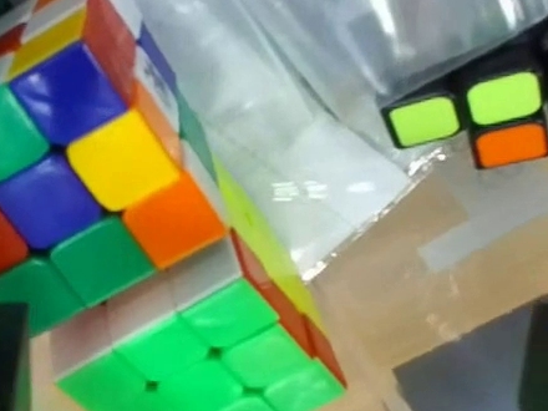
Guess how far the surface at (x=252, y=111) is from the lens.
0.255 m
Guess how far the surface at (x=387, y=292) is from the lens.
0.280 m
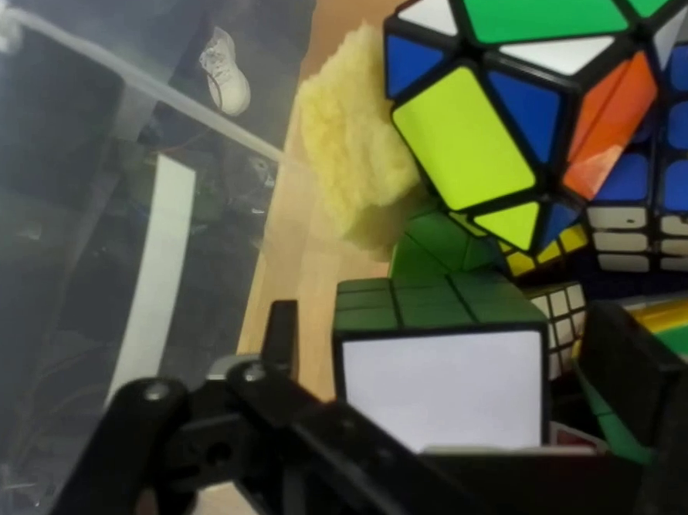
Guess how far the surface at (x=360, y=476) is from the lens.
0.083 m
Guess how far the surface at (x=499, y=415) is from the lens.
0.145 m
